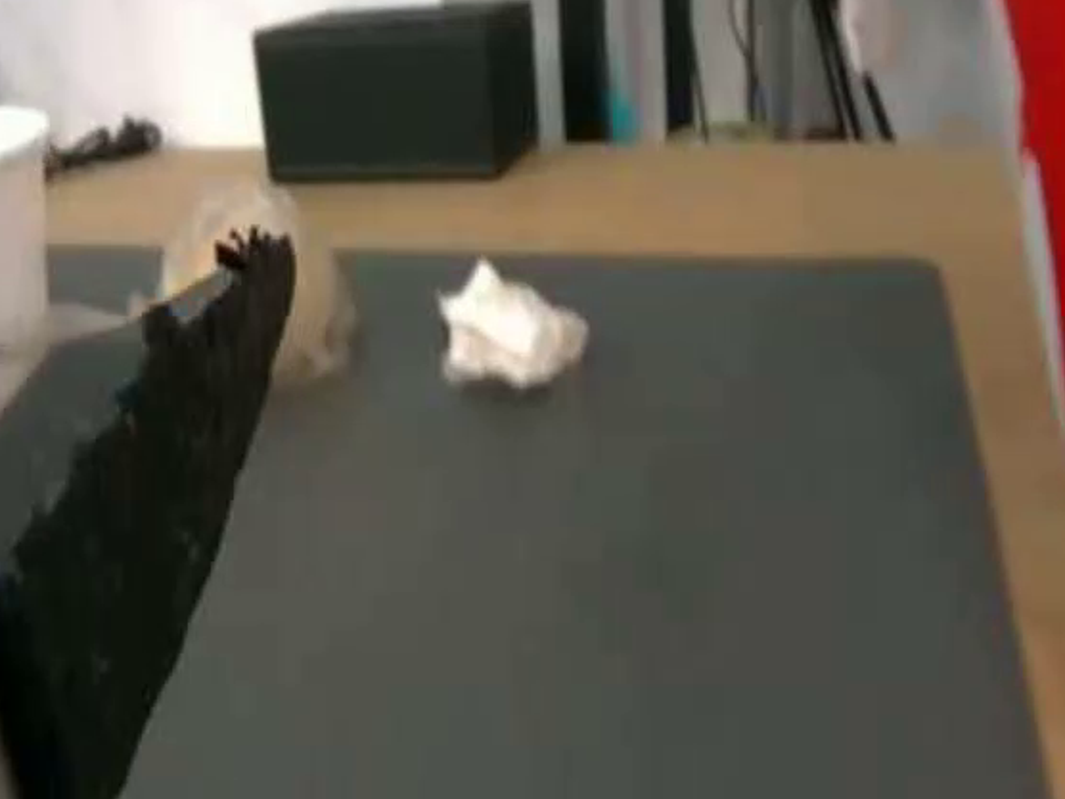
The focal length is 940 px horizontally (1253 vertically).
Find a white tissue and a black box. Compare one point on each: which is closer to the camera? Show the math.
White tissue: at (516, 340), depth ≈ 43.6 cm
Black box: at (426, 91), depth ≈ 72.4 cm
Comparison: 43.6 < 72.4
Closer to the camera: white tissue
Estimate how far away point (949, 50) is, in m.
2.872
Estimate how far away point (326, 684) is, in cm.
29.2
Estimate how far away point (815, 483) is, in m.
0.367
